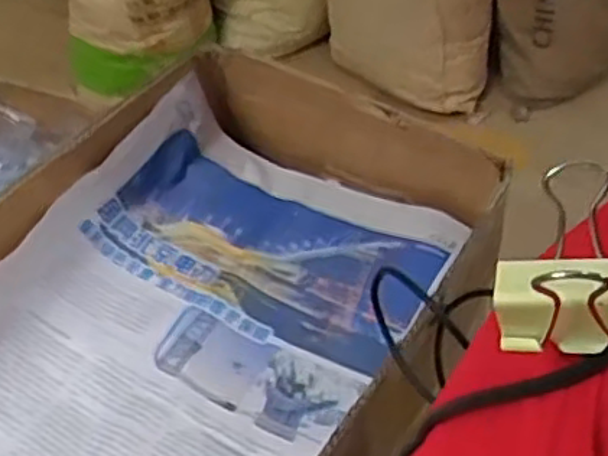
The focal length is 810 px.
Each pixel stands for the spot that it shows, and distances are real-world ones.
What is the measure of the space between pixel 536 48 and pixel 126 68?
0.940 meters

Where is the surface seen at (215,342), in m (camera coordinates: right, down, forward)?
(-0.076, 0.099, 0.700)

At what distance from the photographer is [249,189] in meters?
0.835

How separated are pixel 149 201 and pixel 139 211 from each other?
0.046ft

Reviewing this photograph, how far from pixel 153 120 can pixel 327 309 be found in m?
0.253

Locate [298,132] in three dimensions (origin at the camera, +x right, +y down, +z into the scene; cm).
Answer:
(-0.6, -9.9, 83.5)

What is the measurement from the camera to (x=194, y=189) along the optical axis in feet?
2.673

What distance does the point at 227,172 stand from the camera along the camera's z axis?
0.836 metres

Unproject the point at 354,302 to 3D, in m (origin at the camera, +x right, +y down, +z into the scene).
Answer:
(0.044, 0.065, 0.705)

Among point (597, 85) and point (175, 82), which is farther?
point (597, 85)

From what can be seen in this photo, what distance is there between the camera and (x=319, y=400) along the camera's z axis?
0.648 metres

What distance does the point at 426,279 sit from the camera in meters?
0.695

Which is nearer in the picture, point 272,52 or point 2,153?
point 2,153

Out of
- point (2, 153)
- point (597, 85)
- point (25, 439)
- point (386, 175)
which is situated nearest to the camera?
point (25, 439)

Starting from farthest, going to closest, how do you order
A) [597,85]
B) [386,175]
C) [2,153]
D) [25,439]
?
1. [597,85]
2. [2,153]
3. [386,175]
4. [25,439]

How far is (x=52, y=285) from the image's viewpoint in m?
0.748

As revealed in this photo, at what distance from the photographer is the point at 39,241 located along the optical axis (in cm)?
76.0

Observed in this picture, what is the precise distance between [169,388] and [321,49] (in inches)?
60.79

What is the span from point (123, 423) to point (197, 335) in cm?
9.5

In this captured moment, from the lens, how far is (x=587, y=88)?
6.174ft

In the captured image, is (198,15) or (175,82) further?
(198,15)

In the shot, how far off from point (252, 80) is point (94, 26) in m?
1.186

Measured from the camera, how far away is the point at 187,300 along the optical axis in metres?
0.734
